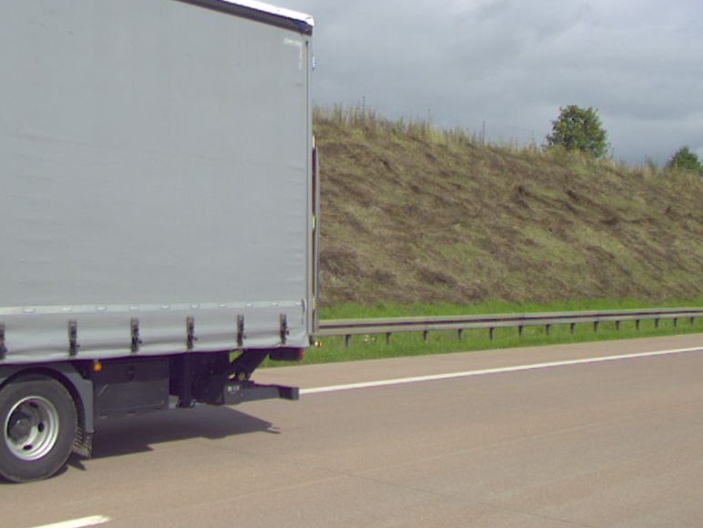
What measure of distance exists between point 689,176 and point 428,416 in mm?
66056

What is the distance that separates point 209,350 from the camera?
819cm

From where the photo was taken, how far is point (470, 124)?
1958 inches

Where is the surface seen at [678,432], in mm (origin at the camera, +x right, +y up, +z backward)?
(3196, -1618, -9687)

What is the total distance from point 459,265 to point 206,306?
24.9 metres

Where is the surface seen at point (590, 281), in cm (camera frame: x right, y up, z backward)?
(907, -67, -3734)

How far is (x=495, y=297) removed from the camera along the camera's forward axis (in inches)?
1217

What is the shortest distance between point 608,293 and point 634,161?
30.7 meters

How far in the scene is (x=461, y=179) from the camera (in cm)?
4159

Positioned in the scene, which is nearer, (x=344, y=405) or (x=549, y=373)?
(x=344, y=405)

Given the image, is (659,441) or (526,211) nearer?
(659,441)

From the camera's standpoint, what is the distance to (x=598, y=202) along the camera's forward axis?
49.9m

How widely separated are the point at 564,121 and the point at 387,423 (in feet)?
207

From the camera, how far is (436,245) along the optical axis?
3281cm

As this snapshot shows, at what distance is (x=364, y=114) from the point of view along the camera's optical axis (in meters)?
43.0

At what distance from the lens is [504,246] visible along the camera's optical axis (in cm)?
3617

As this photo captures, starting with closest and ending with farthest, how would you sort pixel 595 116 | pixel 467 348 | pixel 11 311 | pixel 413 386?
pixel 11 311 < pixel 413 386 < pixel 467 348 < pixel 595 116

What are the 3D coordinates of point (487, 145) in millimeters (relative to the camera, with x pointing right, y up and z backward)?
(7069, 6143, -50687)

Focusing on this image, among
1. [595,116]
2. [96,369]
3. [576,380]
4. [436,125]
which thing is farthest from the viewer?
[595,116]

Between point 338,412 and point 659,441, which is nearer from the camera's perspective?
point 659,441

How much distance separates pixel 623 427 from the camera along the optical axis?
387 inches

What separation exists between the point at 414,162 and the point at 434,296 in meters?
13.4

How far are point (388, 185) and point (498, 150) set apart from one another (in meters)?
16.1
